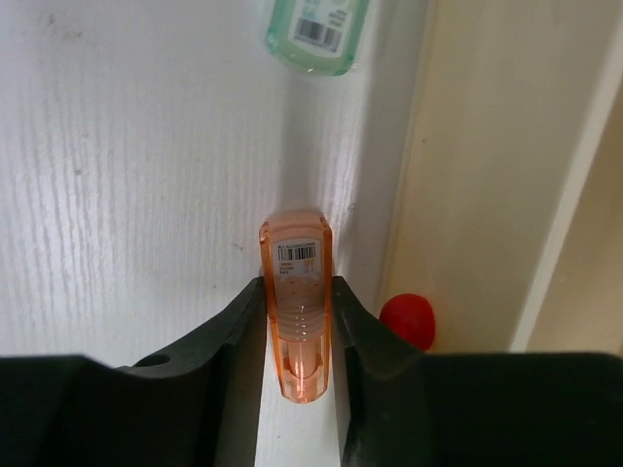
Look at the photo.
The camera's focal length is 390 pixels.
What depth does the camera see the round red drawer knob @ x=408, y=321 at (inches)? 4.7 in
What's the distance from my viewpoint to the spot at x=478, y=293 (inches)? 3.9 in
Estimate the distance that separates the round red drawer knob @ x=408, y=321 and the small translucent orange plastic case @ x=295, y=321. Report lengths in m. 0.041 m
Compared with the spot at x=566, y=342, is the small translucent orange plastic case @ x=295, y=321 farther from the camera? No
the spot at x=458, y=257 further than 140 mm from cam No
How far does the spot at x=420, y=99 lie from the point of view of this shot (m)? 0.131 m
